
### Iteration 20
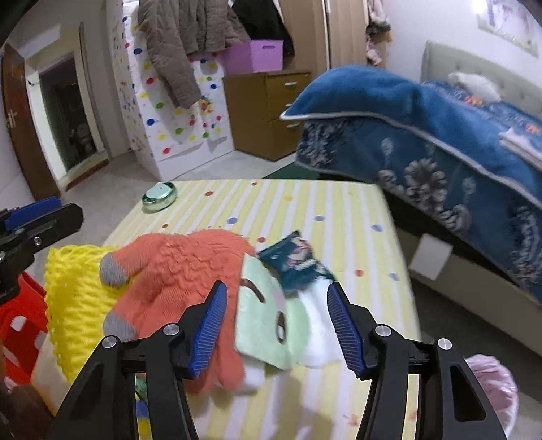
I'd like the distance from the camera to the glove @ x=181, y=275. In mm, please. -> 129 mm
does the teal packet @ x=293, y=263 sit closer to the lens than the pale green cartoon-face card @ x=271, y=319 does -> no
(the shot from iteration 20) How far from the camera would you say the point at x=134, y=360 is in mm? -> 57 mm
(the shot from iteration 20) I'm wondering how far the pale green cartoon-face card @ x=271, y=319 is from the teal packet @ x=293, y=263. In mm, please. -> 74 mm

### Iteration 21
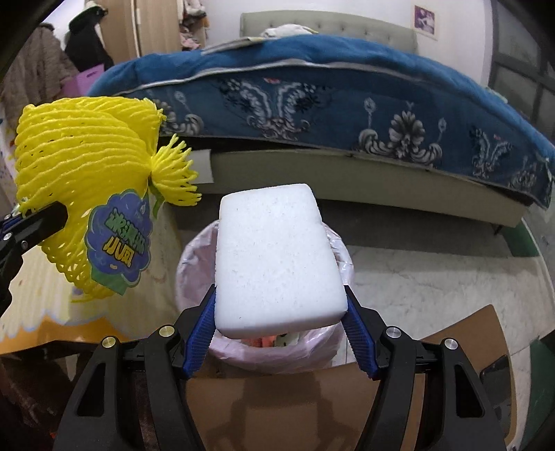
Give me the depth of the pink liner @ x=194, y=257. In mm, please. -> 341 mm
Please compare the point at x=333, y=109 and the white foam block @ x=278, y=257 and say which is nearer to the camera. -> the white foam block @ x=278, y=257
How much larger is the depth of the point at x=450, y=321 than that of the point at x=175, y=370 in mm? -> 415 mm
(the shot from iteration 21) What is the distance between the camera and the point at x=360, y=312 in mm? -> 90 mm

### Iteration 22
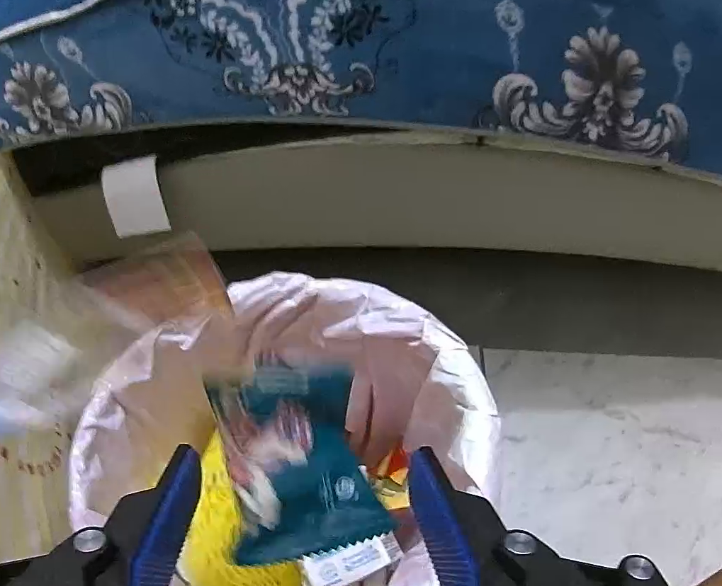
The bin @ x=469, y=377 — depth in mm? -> 259 mm

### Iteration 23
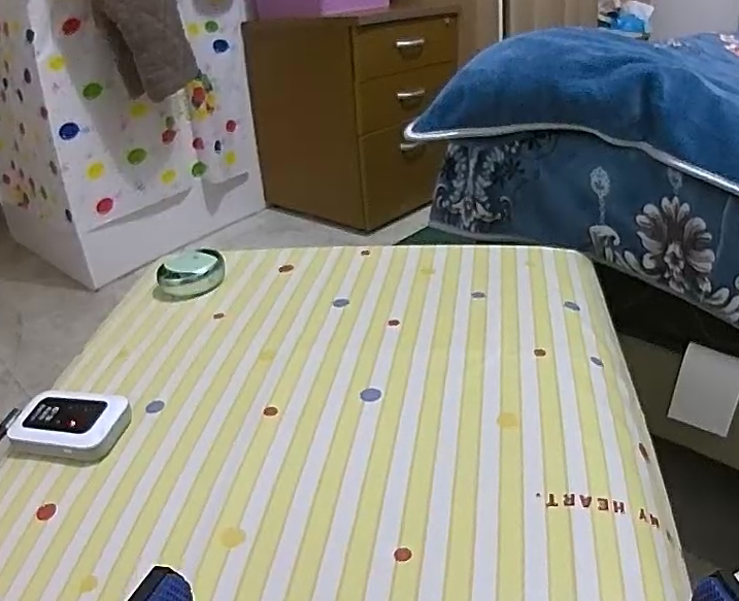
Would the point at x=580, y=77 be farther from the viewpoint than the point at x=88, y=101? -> no
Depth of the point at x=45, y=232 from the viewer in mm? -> 1776 mm
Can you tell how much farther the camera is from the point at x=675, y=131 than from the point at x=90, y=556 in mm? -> 243 mm
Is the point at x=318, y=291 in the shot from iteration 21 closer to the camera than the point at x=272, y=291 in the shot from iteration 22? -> yes
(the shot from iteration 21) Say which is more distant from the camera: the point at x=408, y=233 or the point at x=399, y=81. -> the point at x=408, y=233
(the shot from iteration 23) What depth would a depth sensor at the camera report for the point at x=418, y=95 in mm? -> 1676 mm
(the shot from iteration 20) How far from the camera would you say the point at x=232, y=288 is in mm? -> 140 mm
